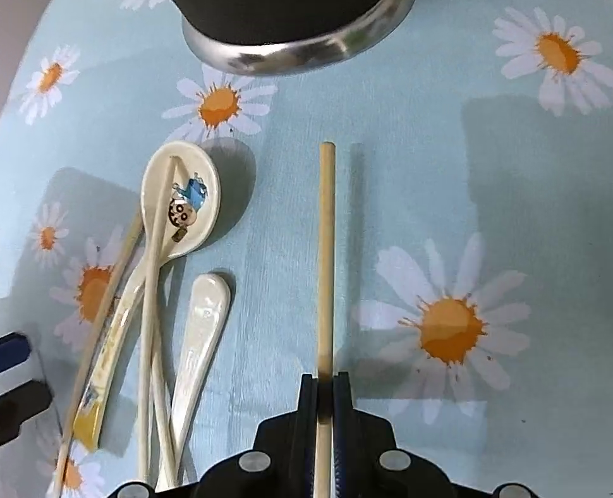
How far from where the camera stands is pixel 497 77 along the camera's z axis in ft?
0.449

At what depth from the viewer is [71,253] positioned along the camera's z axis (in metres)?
0.174

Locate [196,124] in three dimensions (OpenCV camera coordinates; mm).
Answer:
(-50, -57, 165)

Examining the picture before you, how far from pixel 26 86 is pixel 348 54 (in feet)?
0.764

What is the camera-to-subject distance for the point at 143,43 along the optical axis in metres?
0.184

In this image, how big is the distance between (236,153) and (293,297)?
6.5cm

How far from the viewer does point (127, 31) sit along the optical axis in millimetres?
189

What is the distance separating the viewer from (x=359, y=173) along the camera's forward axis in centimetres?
14.5

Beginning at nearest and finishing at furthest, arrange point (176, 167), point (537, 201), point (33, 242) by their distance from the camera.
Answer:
1. point (537, 201)
2. point (176, 167)
3. point (33, 242)

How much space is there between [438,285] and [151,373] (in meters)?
0.121

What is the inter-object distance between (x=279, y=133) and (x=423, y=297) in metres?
0.086

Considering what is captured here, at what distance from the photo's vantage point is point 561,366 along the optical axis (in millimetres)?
117

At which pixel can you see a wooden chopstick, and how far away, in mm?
(326, 239), 137 mm

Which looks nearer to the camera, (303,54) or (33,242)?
(303,54)

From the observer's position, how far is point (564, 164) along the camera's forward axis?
0.414ft

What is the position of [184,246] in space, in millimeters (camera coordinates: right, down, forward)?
(-49, -2, 150)

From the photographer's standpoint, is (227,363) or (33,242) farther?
(33,242)

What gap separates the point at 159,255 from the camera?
0.152 metres
